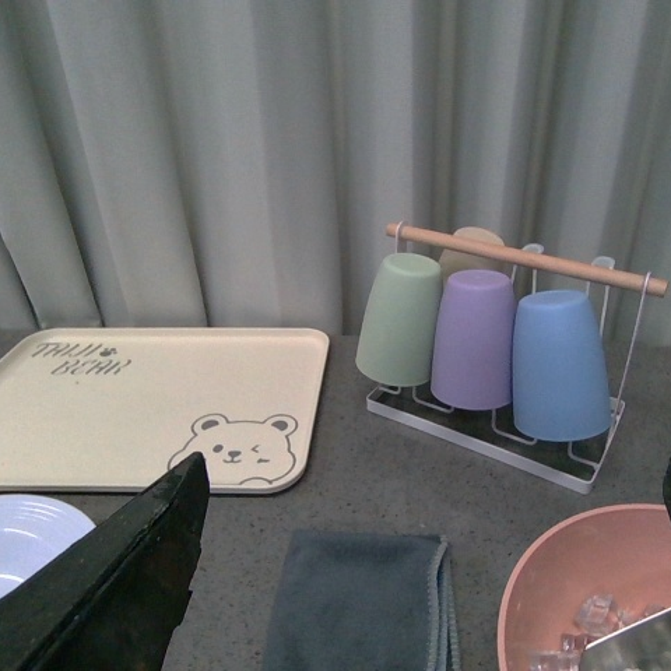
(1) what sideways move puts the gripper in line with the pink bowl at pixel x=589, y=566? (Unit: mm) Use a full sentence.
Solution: The lateral offset of the pink bowl at pixel x=589, y=566 from the gripper fingertips is 120 millimetres right.
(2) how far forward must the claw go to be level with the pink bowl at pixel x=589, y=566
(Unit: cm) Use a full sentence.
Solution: For the fingertips to be even with the pink bowl at pixel x=589, y=566, the arm must advance 14.9 centimetres.
